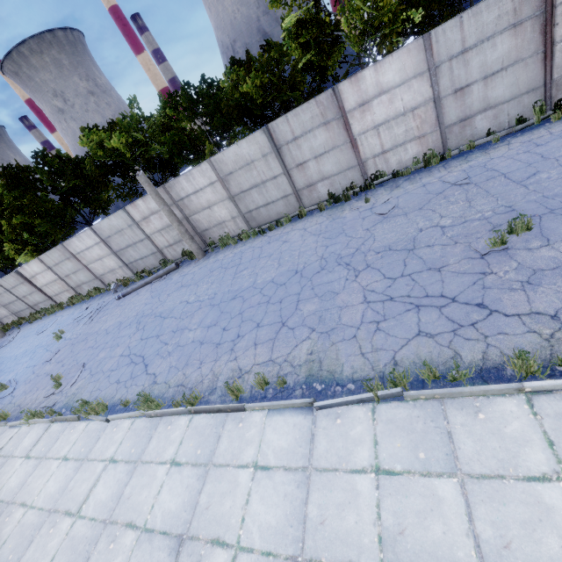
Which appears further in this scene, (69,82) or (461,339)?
(69,82)

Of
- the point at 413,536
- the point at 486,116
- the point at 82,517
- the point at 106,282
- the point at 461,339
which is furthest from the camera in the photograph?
the point at 106,282

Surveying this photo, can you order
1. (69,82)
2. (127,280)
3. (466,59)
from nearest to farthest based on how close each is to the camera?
(466,59) < (127,280) < (69,82)

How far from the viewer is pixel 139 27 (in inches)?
3063

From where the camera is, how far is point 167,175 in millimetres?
20703

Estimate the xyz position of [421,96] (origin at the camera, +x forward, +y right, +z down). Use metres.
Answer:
(9.49, 4.76, -6.24)

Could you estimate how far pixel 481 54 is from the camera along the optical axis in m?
8.52

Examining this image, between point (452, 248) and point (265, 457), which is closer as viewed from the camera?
point (265, 457)

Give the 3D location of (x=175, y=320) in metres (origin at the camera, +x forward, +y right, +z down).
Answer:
(10.41, -3.92, 1.45)

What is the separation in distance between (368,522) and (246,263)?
29.4 ft

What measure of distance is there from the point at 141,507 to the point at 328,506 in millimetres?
3624

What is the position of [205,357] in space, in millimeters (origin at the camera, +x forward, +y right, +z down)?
(7730, -2090, 2114)

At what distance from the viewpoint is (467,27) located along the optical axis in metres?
8.23

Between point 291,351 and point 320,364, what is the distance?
2.88ft

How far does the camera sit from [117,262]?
17469 millimetres

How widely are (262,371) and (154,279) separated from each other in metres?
11.0

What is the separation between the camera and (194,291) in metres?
11.6

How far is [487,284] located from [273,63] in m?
12.0

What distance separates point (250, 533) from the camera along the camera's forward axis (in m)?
4.00

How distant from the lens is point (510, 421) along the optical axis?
141 inches

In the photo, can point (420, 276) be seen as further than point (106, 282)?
No

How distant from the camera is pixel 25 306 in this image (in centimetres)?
2280

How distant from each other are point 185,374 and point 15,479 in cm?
539
